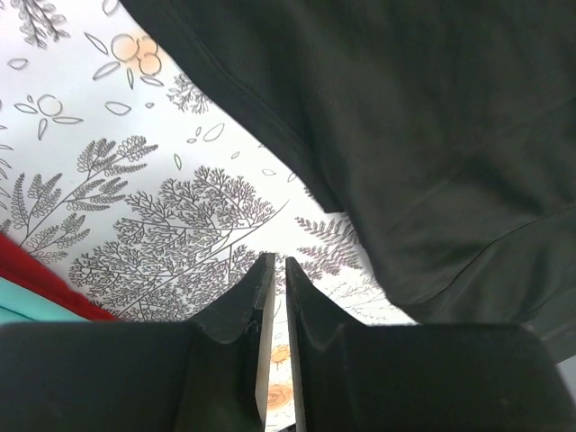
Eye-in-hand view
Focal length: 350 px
Is the spot at (269, 130) less than 30 centimeters away from where the picture was taken? Yes or no?
Answer: yes
What's nearer the camera in this picture, the spot at (304, 158) or the spot at (19, 94)?
Answer: the spot at (19, 94)
Let me check the distance from the spot at (163, 13) to the spot at (171, 244). (in cm)
Answer: 10.3 centimeters
Please tell me the depth of the spot at (163, 13) as seen from the camera. (in cm)
Answer: 12.4 centimeters
Quick one: depth of the spot at (184, 147)? (in cm)
Answer: 15.3 centimeters
If I'm looking through this camera, how far away is the spot at (136, 204)? (in cm)
Answer: 16.3 centimeters
Need depth of the spot at (171, 244) from the camera. (in cm)
Answer: 17.9 centimeters
